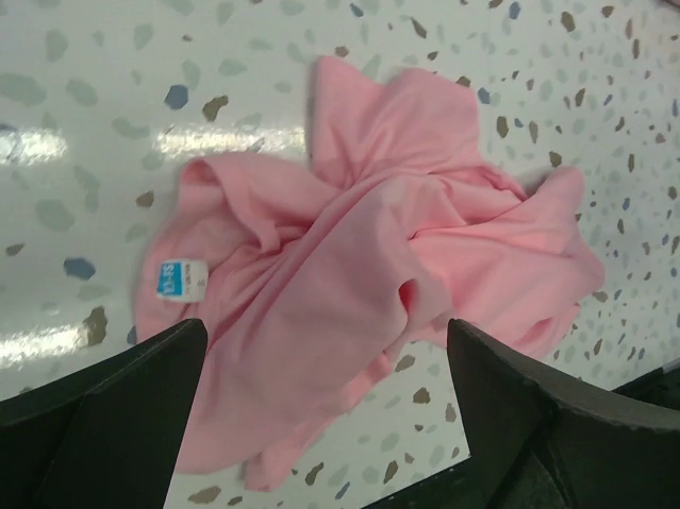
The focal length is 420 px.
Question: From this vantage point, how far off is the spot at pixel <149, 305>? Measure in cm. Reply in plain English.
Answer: The estimated depth of the spot at pixel <149, 305> from the camera is 25.2 centimeters.

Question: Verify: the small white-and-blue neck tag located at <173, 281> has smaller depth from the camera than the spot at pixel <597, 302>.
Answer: yes

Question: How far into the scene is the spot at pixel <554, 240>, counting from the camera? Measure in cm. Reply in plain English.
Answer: In camera coordinates, the spot at pixel <554, 240> has a depth of 36.4 centimeters.

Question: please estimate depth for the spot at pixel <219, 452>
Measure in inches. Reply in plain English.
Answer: In camera coordinates, the spot at pixel <219, 452> has a depth of 10.3 inches.

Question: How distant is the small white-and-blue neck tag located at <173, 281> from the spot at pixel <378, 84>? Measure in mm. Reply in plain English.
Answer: A straight line from the spot at pixel <378, 84> to the small white-and-blue neck tag located at <173, 281> would be 191 millimeters long.

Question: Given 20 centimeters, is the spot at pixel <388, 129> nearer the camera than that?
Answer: no

